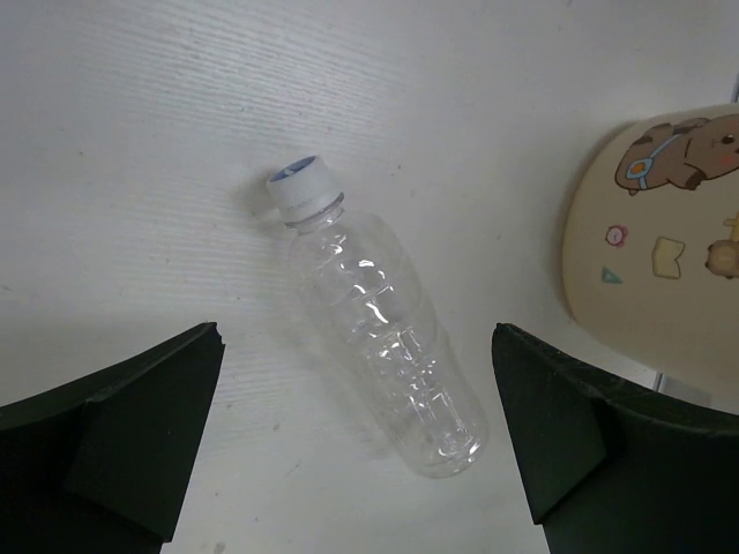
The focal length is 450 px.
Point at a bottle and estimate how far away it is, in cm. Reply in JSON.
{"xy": [352, 274], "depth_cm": 24.2}
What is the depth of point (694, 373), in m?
0.301
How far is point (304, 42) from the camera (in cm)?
23.5
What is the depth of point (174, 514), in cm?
11.5
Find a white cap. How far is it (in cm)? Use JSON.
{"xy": [304, 189], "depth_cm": 20.9}
